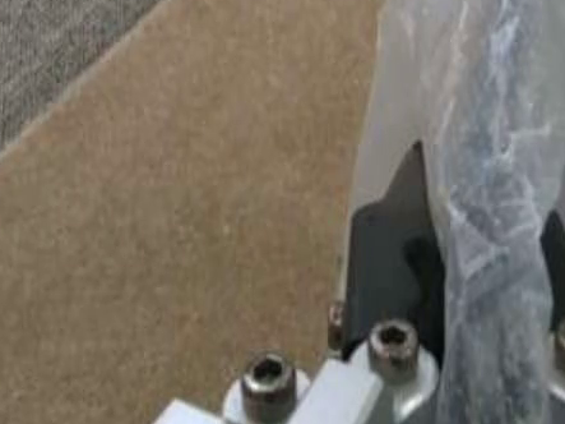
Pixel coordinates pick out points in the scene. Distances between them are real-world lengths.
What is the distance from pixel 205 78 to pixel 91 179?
102 millimetres

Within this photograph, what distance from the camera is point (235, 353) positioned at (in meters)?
0.397

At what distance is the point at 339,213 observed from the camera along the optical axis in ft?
1.458

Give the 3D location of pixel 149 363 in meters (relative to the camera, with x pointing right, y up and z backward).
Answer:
(-0.077, -0.068, -0.393)

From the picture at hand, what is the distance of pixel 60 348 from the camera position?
1.298ft

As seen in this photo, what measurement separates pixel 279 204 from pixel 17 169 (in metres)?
0.174

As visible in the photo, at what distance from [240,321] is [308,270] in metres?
0.052

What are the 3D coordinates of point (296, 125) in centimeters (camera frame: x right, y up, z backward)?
(1.3, 4.9, -47.4)

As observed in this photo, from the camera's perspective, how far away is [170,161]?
455mm

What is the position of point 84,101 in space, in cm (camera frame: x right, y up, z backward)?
(-13.7, 6.0, -47.3)

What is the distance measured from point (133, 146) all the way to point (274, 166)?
9.9cm

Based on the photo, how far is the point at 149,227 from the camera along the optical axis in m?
0.432

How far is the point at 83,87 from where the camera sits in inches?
18.85

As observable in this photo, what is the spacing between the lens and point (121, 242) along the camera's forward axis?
0.427 metres

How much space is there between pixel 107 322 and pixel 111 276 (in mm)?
24

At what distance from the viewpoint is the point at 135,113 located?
0.471 metres

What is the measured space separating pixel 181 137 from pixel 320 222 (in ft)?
0.365

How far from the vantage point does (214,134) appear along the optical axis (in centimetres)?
46.6
